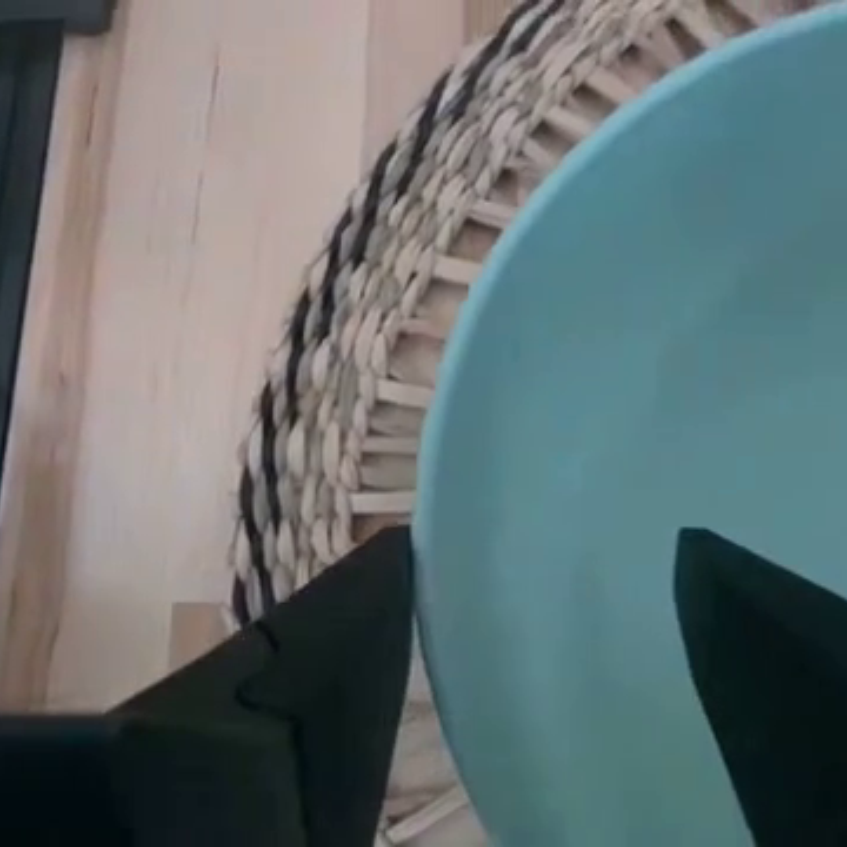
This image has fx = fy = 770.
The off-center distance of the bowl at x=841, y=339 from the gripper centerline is 5.5 centimeters right.
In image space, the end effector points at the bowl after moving up.
